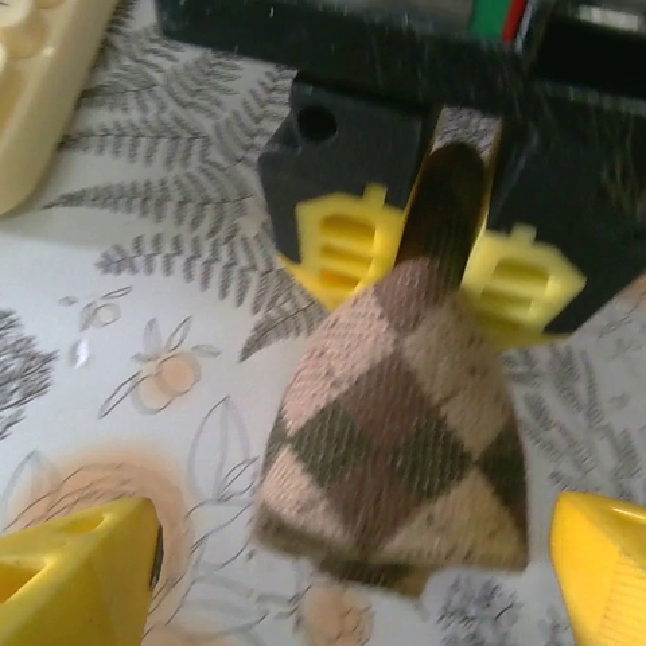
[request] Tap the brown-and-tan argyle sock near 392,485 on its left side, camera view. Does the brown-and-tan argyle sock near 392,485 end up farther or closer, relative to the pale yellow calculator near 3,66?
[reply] Farther.
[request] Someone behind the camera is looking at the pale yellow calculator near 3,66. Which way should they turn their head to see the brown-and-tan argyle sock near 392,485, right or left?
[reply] Right.
